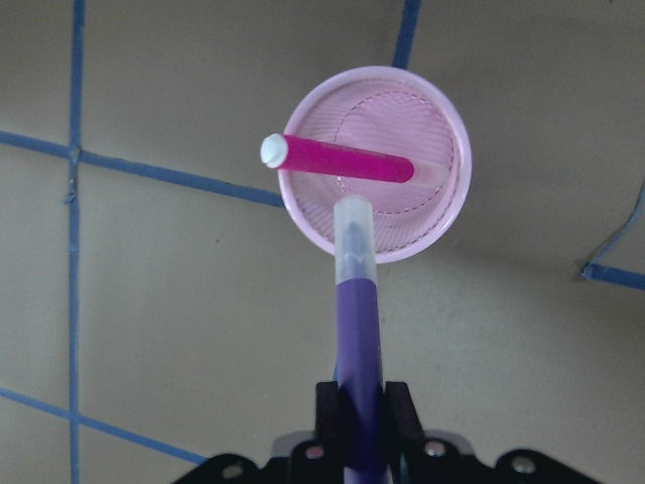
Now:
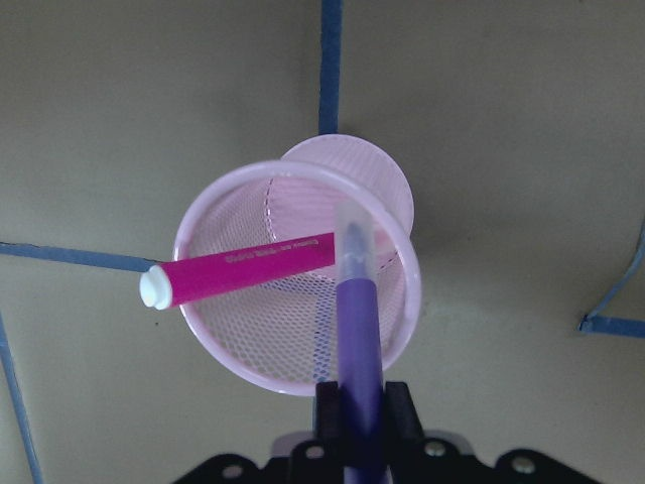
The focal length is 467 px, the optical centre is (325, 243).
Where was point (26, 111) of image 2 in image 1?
[145, 44]
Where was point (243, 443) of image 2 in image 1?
[274, 360]
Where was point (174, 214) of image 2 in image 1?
[254, 143]
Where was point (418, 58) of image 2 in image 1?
[477, 34]
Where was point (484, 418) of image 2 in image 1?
[491, 352]
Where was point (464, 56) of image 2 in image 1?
[513, 36]
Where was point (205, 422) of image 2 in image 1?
[243, 338]
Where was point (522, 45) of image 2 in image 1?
[560, 32]
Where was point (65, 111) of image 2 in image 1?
[178, 47]
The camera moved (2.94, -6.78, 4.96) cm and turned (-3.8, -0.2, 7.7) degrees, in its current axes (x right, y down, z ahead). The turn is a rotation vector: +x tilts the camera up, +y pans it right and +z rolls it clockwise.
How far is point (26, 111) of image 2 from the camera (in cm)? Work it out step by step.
In image 1: (145, 44)
Lens distortion: small
With the camera's turn undone = (145, 44) rotated by (3.8, 0.2, -7.7) degrees = (114, 34)
Parallax in x = 114 - 26 = 88 px
Pixels from centre = 114 - 325 = -211 px
Depth = (focal length × move right - pixels from centre × move ahead) / parallax = (467 × 2.94 - (-211) × 4.96) / 88 = (1372.98 - (-1046.56)) / 88 = 2419.54 / 88 = 27.5 cm
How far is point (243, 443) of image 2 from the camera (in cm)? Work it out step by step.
In image 1: (274, 360)
Lens distortion: small
With the camera's turn undone = (274, 360) rotated by (3.8, 0.2, -7.7) degrees = (290, 333)
Parallax in y = 333 - 443 = -110 px
Pixels from centre = 333 - 243 = 90 px
Depth = (focal length × move down - pixels from centre × move ahead) / parallax = (467 × (-6.78) - 90 × 4.96) / (-110) = (-3166.26 - 446.4) / (-110) = -3612.66 / (-110) = 32.8 cm
